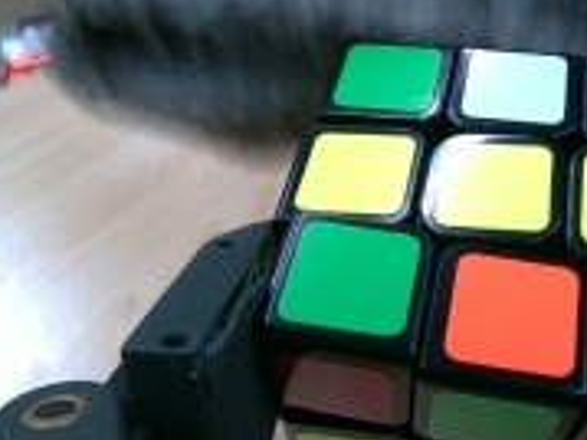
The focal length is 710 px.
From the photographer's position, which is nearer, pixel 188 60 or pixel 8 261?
pixel 188 60

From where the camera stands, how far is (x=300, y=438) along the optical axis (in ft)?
0.329

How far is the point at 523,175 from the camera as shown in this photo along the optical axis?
0.092 m

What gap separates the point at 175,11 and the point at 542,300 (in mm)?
94

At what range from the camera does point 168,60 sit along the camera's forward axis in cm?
14.8

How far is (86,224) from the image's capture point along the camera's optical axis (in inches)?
13.78

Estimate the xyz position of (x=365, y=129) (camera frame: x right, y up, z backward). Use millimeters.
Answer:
(10, 12, -100)

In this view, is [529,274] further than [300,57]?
No

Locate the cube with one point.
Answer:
(506, 264)

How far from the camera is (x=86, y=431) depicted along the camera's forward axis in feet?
0.231

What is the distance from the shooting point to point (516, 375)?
76mm

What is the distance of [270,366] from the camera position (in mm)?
89

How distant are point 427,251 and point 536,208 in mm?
16

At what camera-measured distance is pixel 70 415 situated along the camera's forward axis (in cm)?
7.4

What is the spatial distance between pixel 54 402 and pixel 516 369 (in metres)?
0.049

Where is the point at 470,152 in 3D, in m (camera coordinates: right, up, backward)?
(0.024, 0.009, -0.095)

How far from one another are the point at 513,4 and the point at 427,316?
80mm

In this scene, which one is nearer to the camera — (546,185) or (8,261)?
(546,185)
